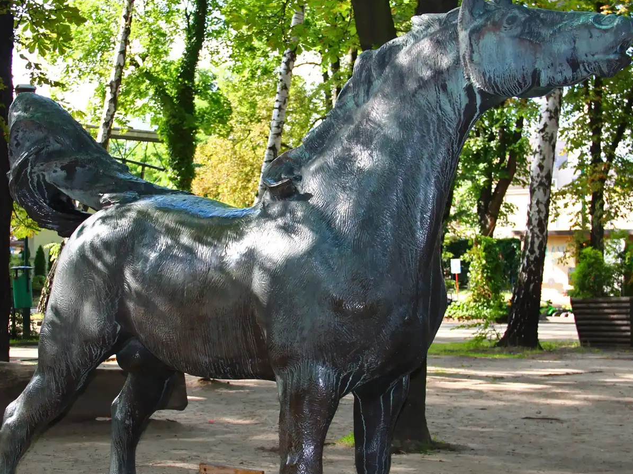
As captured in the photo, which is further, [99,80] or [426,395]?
[99,80]

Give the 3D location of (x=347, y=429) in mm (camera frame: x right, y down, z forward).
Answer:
(319, 1973, 9623)

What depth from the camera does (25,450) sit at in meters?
4.71

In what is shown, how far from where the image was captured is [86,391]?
361 inches

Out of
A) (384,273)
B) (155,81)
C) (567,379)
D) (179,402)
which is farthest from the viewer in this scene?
(155,81)

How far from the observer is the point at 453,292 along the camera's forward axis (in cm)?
3502

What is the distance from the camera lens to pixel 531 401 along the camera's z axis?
11.6 meters

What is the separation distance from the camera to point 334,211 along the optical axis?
12.9 ft

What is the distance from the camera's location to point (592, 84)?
24.8m

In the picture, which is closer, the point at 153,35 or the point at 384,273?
the point at 384,273

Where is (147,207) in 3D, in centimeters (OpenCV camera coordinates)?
(-84, -15, 466)

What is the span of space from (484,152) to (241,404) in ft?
68.5

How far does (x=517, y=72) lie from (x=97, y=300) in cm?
223

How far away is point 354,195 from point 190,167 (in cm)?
2394

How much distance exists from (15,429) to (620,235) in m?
20.8

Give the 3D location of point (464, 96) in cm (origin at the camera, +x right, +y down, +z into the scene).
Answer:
(60, -57, 389)

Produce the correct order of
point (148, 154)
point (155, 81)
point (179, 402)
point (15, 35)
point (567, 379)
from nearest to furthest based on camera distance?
point (179, 402) < point (15, 35) < point (567, 379) < point (155, 81) < point (148, 154)

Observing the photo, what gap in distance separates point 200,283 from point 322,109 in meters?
25.4

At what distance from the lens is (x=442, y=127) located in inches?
155

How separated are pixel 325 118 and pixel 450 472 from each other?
4.19 metres

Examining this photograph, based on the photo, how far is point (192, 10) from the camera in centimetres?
2758

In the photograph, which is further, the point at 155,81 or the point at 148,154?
the point at 148,154

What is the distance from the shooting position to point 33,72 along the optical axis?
450 inches
